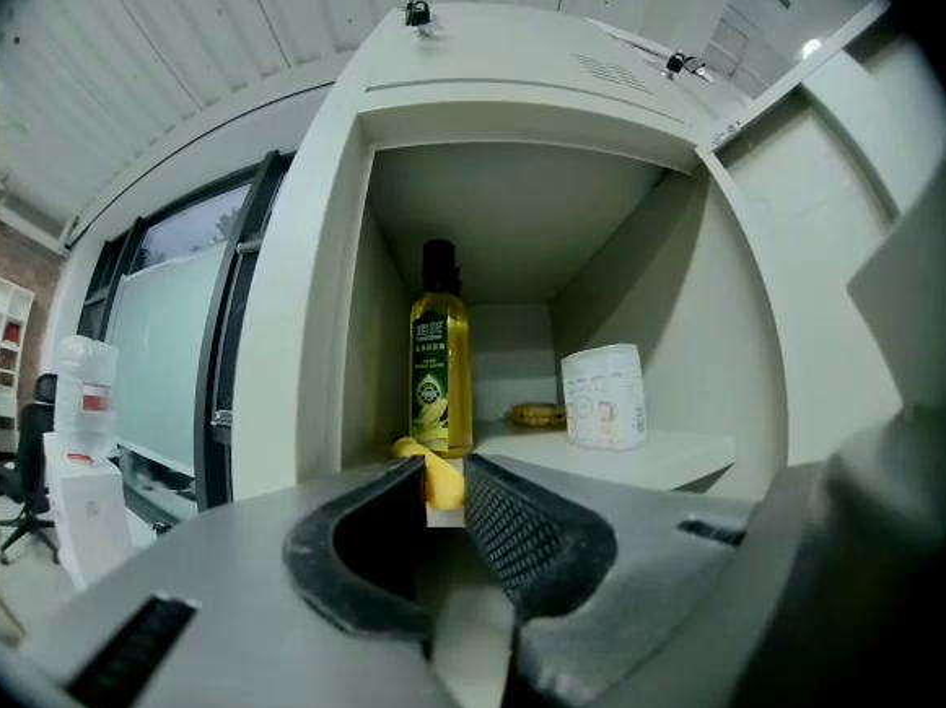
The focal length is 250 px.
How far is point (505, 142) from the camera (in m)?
0.133
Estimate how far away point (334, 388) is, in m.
0.097
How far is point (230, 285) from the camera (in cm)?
93.3
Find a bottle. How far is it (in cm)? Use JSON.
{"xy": [442, 371], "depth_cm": 20.5}
